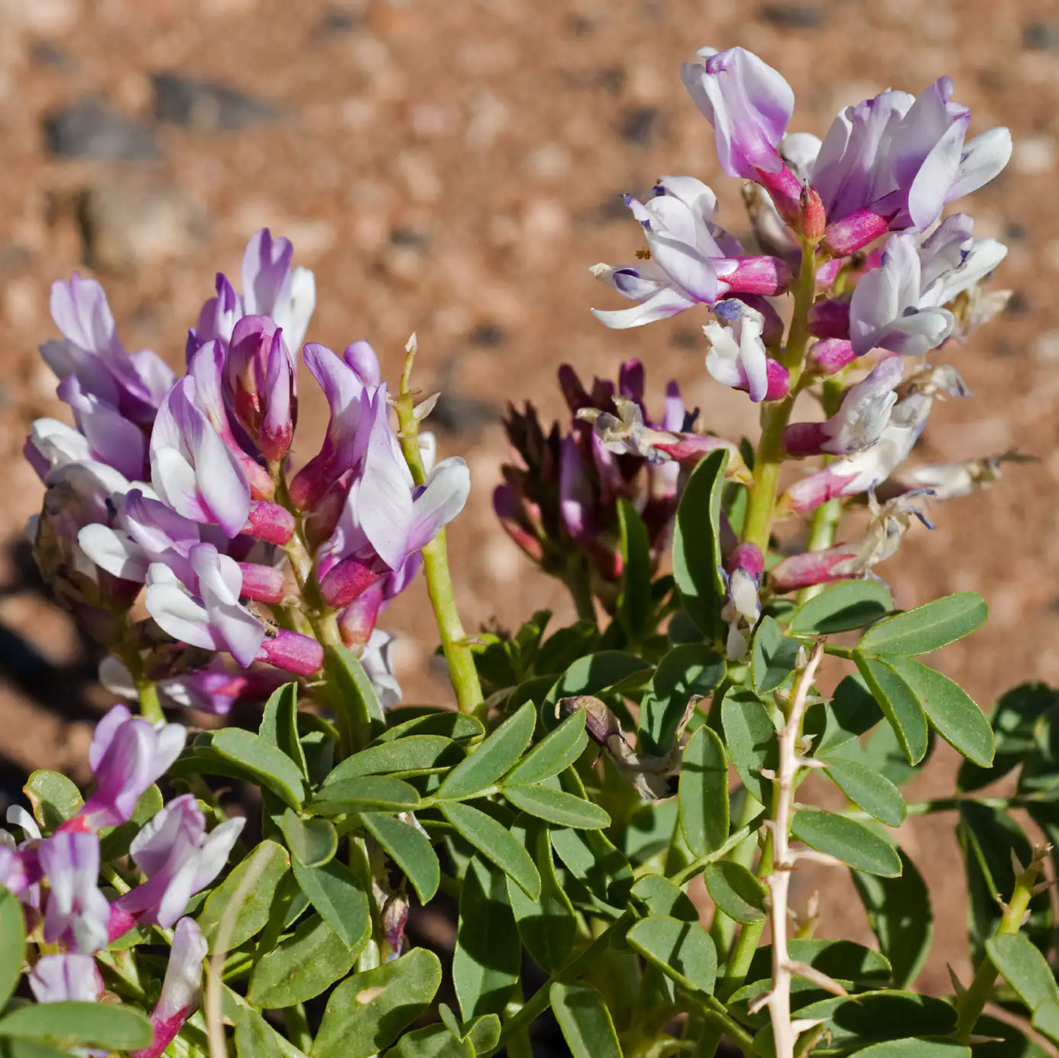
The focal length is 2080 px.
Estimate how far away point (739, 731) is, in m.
0.22
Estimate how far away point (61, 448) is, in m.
0.24
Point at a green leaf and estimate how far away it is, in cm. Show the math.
Pixel: (700, 545)
Endpoints: (702, 633), (707, 455)
Span in pixels = √((707 − 702)² + (633 − 455)²) = 178 px
Physical span ≈ 2.0 cm
Distance = focal length × physical span / span in pixels = 2080 × 2.0 / 178 = 23.4 cm
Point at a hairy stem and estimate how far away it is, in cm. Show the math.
Pixel: (438, 564)
Endpoints: (413, 336), (471, 710)
Span in pixels = √((471 − 413)² + (710 − 336)²) = 378 px
Physical span ≈ 4.2 cm
Distance = focal length × physical span / span in pixels = 2080 × 4.2 / 378 = 23.1 cm
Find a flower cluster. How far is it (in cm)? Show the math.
Pixel: (842, 298)
Endpoints: (778, 73), (833, 577)
Span in pixels = √((833 − 778)² + (577 − 73)²) = 507 px
Physical span ≈ 5.4 cm
Distance = focal length × physical span / span in pixels = 2080 × 5.4 / 507 = 22.2 cm
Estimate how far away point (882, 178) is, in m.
0.22
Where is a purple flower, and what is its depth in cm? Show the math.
Pixel: (387, 514)
Endpoints: (331, 605), (447, 458)
Span in pixels = √((447 − 331)² + (605 − 458)²) = 187 px
Physical span ≈ 2.0 cm
Distance = focal length × physical span / span in pixels = 2080 × 2.0 / 187 = 22.2 cm
